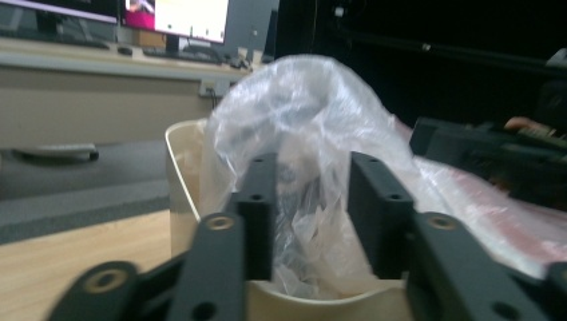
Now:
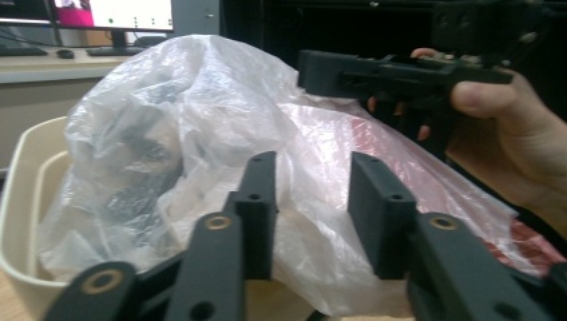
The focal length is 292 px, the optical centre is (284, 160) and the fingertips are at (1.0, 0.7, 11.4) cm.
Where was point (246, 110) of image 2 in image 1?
[381, 140]
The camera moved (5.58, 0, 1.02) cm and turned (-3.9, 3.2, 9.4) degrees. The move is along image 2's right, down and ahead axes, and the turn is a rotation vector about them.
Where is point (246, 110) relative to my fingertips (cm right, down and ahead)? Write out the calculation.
Match in image 1: (381, 140)
Lens distortion: small
Corrected for the turn = (381, 140) rotated by (3.9, -3.2, -9.4) degrees = (358, 106)
Disparity in x = 358 − 246 = 112 px
Pixels from centre = 358 − 284 = 74 px
Depth = (focal length × move right − pixels from centre × move ahead) / disparity = (292 × 5.58 − 74 × 1.02) / 112 = (1629.36 − 75.48) / 112 = 1553.88 / 112 = 13.9 cm
Right of the camera = (x − centre x) × depth / focal length = (246 − 284) × 13.9 / 292 = -1.8 cm
Down from the camera = (y − centre y) × depth / focal length = (110 − 160) × 13.9 / 292 = -2.4 cm
Offset = (right, down, depth) − fingertips = (-1.8, -2.4, 13.9) − (1.0, 0.7, 11.4) = (-2.8, -3.1, 2.5) cm
Between the fingers? no
